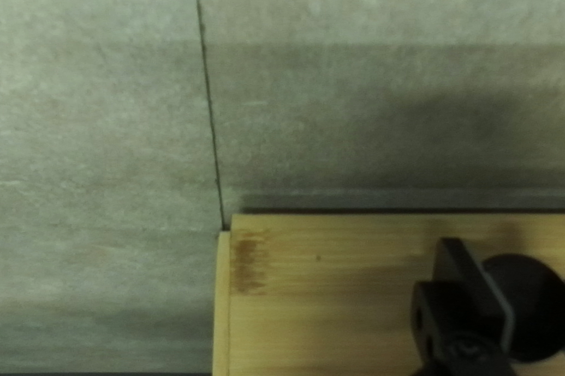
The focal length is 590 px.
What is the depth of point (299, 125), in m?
0.160
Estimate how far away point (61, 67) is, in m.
0.137
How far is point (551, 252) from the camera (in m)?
0.187
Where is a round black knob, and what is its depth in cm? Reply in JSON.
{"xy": [530, 308], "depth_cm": 15.4}
